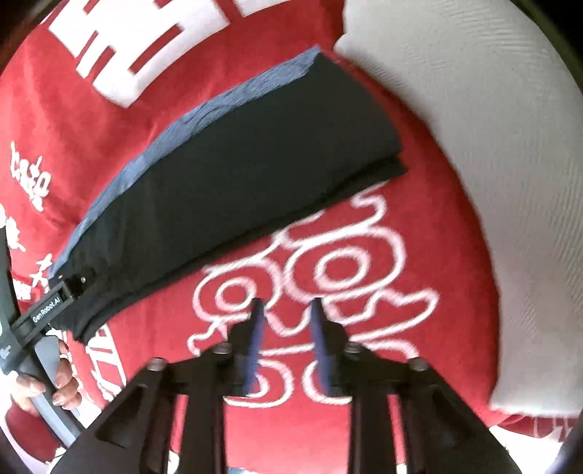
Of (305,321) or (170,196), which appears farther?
(170,196)

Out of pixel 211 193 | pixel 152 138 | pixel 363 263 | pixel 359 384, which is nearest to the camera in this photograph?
pixel 359 384

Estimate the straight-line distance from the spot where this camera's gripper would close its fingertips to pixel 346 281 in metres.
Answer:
0.058

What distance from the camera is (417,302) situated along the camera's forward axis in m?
0.150

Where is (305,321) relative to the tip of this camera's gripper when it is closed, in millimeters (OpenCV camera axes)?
(13, 23, 41)

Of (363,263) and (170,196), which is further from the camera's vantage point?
(170,196)

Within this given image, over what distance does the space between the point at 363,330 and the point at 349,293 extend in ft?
0.105

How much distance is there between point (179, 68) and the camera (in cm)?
18.4

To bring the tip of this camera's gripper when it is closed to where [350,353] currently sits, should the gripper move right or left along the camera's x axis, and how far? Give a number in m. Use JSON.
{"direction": "right", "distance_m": 0.023}

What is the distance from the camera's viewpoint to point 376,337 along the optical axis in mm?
154

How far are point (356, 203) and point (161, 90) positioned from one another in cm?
28.1

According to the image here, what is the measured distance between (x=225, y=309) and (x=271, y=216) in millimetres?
93

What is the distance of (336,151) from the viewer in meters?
0.175

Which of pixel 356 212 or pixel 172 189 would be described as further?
pixel 172 189

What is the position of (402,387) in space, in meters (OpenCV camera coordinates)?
(0.042, 0.052, 0.063)

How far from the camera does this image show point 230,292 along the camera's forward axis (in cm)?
19.1

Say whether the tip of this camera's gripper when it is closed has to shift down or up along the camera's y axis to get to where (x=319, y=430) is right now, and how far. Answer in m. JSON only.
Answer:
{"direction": "down", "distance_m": 0.139}

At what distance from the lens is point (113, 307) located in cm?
24.6

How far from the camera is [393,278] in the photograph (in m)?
0.157

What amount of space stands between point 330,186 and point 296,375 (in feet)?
0.536

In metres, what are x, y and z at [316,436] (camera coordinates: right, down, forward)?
(0.028, 0.189, 0.159)

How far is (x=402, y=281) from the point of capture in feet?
0.507

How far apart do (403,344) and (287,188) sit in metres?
0.159

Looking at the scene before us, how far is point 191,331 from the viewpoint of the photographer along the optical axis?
0.200 meters

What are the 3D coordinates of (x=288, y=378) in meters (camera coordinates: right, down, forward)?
(0.000, 0.116, 0.171)

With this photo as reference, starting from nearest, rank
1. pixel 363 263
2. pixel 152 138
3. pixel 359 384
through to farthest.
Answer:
1. pixel 359 384
2. pixel 363 263
3. pixel 152 138

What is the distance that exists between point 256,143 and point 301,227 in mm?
93
